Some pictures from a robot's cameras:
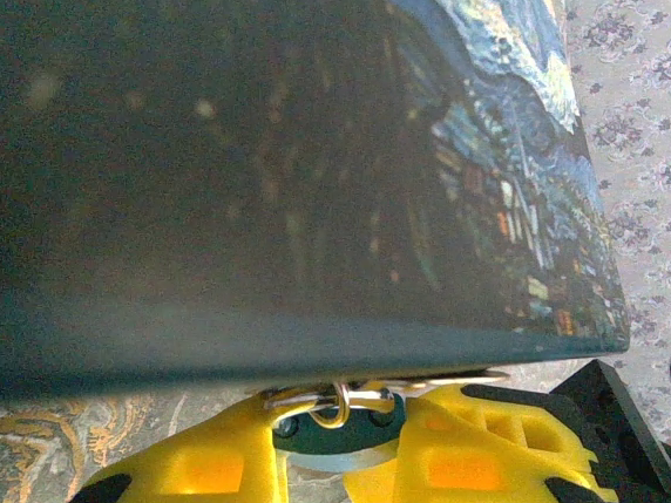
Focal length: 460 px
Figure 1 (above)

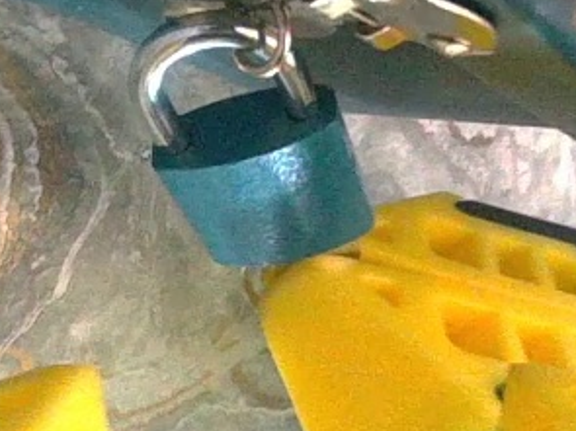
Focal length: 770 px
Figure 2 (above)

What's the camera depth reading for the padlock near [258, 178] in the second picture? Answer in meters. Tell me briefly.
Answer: Around 0.091 m.
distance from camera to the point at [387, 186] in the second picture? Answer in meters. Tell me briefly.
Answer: About 0.206 m.
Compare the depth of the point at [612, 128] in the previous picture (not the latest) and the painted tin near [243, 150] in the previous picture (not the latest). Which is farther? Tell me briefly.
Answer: The more distant is the point at [612, 128] in the previous picture (not the latest).
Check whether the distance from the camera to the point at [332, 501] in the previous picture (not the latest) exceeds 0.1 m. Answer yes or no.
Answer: Yes
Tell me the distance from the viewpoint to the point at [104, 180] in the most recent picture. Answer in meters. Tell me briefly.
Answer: 0.127 m, roughly.
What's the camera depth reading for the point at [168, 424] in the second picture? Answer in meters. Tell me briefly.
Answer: The point at [168, 424] in the second picture sits about 0.151 m away.
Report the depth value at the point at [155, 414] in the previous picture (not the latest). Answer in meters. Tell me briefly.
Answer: The depth is 0.118 m.
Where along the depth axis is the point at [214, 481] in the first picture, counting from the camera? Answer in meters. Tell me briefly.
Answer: The depth is 0.071 m.
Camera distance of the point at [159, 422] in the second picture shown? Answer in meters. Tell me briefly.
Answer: It's 0.148 m away.
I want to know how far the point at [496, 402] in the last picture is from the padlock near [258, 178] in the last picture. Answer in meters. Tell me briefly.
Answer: ~0.040 m
